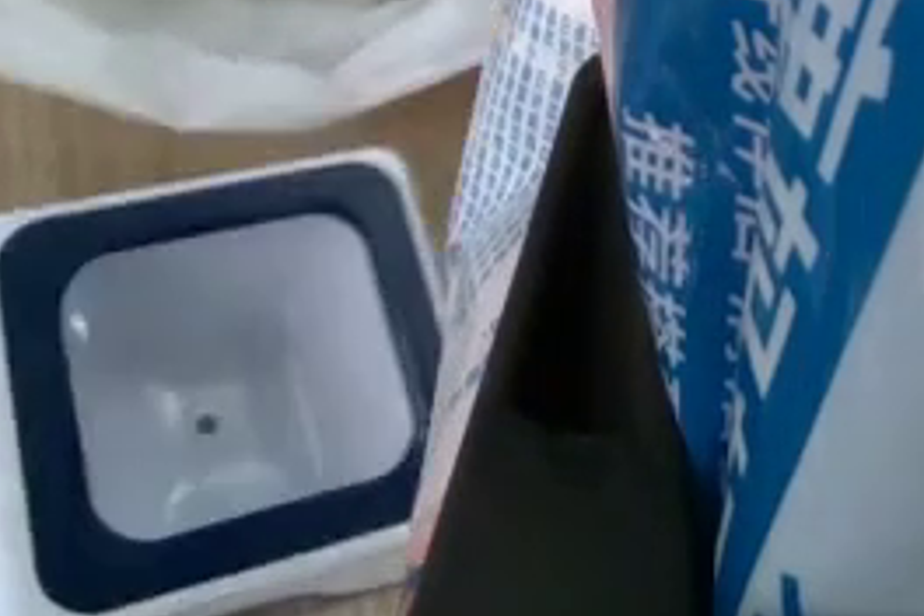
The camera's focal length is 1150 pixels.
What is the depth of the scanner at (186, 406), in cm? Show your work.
Real size ≈ 9.4 cm
Opposite edges: (148, 191), (224, 614)
Size in the image = √((224 - 148)² + (614 - 191)²) = 430 px
Depth = focal length · real size / size in the image = 1150 · 9.4 / 430 = 25.1 cm
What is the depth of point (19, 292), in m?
0.245
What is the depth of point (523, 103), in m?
0.124
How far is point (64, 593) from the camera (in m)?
0.221
